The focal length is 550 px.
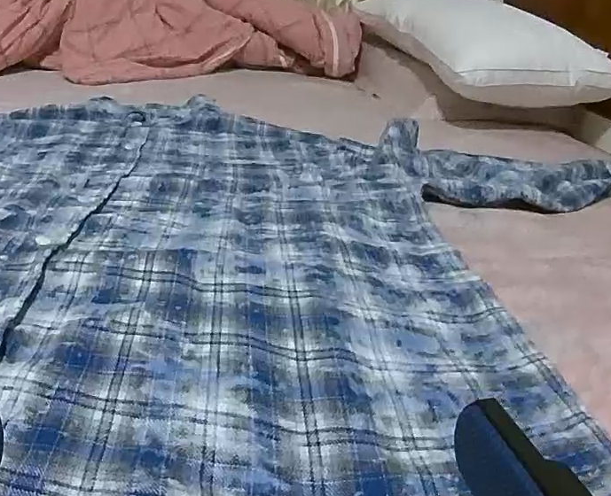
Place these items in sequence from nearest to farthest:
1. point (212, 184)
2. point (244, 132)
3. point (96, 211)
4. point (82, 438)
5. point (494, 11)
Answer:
point (82, 438), point (96, 211), point (212, 184), point (244, 132), point (494, 11)

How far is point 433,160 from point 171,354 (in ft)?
1.56

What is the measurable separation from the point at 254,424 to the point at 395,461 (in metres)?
0.06

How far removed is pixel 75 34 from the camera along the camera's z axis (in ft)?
3.47

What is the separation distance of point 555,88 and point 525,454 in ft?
3.22

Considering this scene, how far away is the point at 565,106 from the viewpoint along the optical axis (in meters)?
1.04

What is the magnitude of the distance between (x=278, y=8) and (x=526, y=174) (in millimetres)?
818

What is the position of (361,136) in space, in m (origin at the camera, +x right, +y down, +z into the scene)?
(0.082, -0.159, 0.773)

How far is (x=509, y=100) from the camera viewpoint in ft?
2.98

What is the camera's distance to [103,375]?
8.53 inches

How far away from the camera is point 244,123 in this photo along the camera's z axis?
70.3 cm

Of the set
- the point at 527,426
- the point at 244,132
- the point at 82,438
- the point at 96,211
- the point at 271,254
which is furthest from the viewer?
the point at 244,132

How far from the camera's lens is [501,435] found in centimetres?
9.2

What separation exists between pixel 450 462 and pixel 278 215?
10.38 inches

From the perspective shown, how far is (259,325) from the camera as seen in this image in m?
0.27

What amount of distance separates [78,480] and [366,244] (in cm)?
26.8

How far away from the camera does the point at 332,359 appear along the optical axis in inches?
9.79

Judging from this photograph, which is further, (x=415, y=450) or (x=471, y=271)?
(x=471, y=271)

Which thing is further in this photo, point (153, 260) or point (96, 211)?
point (96, 211)

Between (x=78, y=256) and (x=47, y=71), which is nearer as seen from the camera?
(x=78, y=256)

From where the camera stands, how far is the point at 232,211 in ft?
1.39

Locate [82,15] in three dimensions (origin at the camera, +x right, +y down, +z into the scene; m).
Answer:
(-0.483, -0.524, 1.063)

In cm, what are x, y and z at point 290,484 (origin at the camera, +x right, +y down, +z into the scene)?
(-0.4, 8.6, 18.5)
